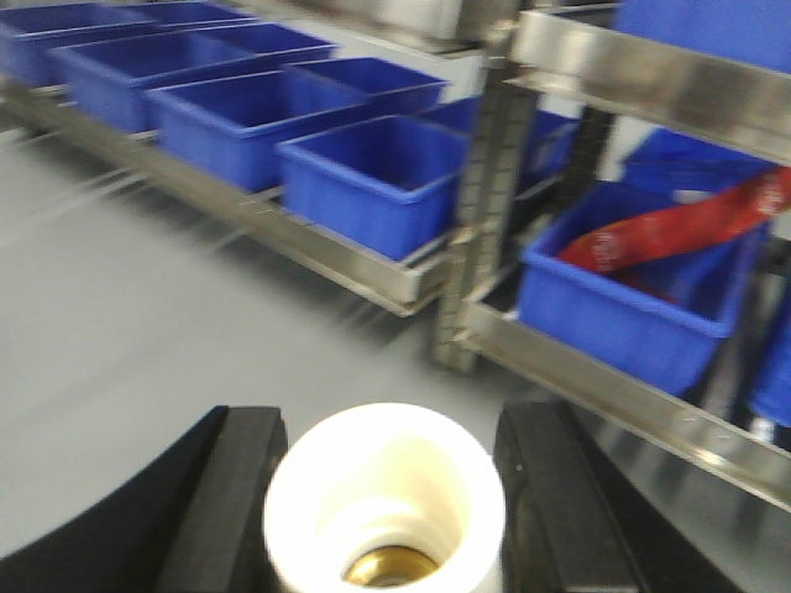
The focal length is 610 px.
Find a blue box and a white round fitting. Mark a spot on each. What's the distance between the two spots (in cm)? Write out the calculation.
Blue box: at (375, 198), depth ≈ 119.1 cm
White round fitting: at (386, 476), depth ≈ 11.7 cm
Difference across the image ≈ 17.9 cm
Depth difference = 119.1 − 11.7 = 107.4 cm
Straight-line distance = √(difference across the image² + depth difference²) = √(17.9² + 107.4²) = 108.9 cm
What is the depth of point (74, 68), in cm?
154.6
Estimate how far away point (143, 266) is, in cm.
174.5
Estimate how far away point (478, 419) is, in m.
1.400
